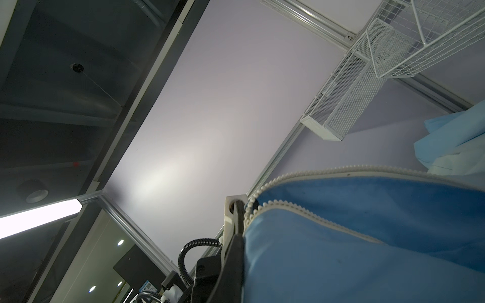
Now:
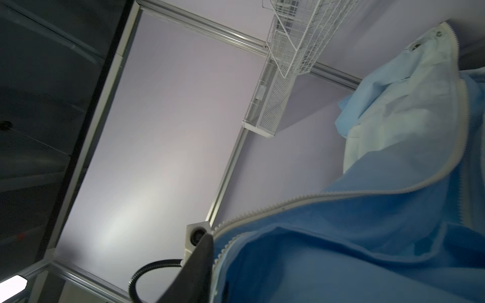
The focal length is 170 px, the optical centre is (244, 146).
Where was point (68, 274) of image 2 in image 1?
[111, 211]
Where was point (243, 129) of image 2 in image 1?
[299, 124]
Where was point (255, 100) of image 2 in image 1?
[321, 95]
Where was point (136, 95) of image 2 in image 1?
[197, 64]
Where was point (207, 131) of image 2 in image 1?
[259, 116]
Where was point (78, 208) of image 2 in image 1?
[128, 157]
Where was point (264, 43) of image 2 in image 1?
[348, 32]
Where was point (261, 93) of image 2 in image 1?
[330, 89]
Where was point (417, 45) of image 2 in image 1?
out of view
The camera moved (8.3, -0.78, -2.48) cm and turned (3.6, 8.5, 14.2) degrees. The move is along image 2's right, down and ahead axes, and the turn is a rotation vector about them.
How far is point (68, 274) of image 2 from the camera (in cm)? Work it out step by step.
Same point in image 1: (111, 211)
Lens distortion: small, but non-square pixels can throw off triangulation
Estimated depth: about 66.4 cm
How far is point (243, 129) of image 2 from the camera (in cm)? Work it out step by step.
Same point in image 1: (299, 124)
Lens distortion: small
Corrected for the turn = (299, 124) rotated by (-3.6, -8.5, -14.2) degrees = (267, 126)
Disparity in x = 267 - 243 = 24 px
Pixels from centre = 267 - 244 = 23 px
Depth = (focal length * move right - pixels from centre * move ahead) / disparity = (170 * 8.3 - 23 * (-2.48)) / 24 = (1411 - (-57.04)) / 24 = 1468.04 / 24 = 61.2 cm
